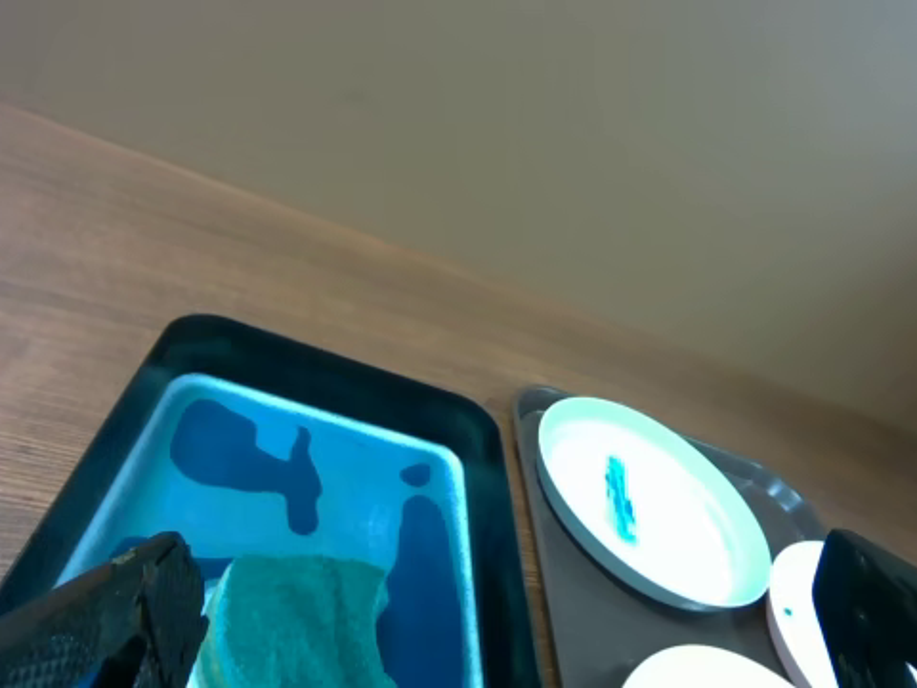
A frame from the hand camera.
> Pulling the green sponge toward the side edge of the photo it's farthest from: left or right?
Right
> Would a small rightward shift of the gripper, as seen by the wrist camera, take it away from or toward the green sponge?
Away from
> Does hugging the right side of the frame give less or more clearance from the tray @ (614,627) than hugging the left side?
Less
